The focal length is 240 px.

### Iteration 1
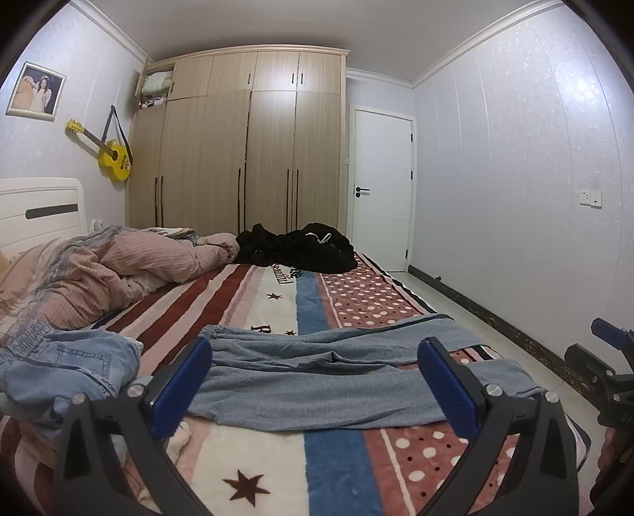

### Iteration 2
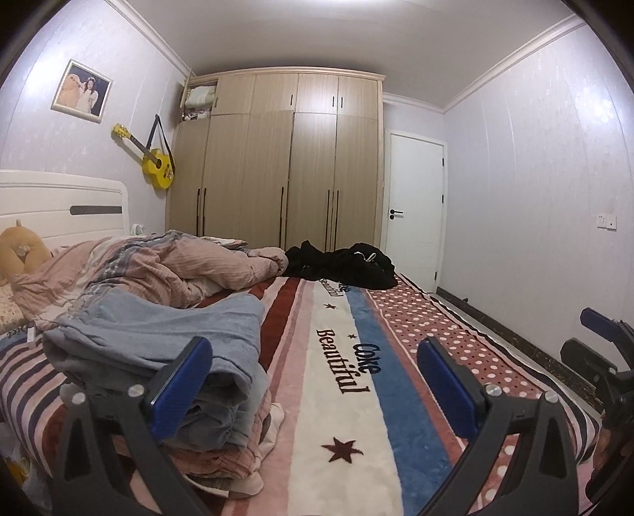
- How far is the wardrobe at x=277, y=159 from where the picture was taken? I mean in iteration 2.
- 82.1 in
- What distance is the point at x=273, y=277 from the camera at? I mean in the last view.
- 49.8 in
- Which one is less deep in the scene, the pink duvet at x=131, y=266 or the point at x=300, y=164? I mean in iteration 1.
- the pink duvet at x=131, y=266
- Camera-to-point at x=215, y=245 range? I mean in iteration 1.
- 43.3 in
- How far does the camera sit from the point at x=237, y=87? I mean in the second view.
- 75.9 in
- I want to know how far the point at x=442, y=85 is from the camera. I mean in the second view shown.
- 76.3 in
